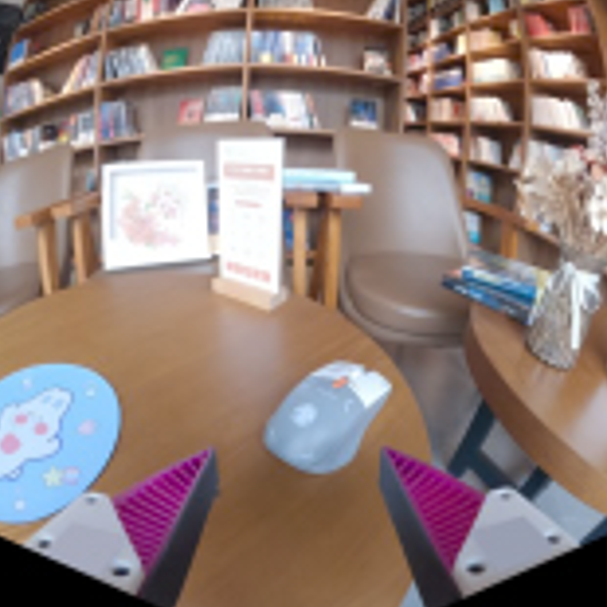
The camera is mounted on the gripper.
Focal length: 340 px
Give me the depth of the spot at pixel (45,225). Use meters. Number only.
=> 0.67
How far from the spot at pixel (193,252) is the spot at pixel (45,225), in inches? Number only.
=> 17
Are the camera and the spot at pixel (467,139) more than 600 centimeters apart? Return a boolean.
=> False
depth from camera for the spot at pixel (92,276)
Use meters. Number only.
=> 0.76
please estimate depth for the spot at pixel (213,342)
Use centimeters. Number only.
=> 37
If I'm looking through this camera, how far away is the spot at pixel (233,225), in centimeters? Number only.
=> 44
